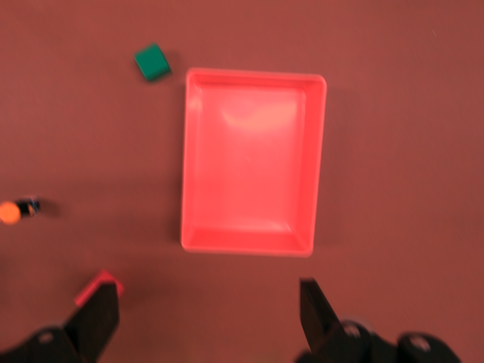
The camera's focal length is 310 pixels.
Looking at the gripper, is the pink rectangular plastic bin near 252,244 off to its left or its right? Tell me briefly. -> From what I can see, right.
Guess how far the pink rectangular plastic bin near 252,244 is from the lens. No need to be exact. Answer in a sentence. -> Its depth is about 0.60 metres.
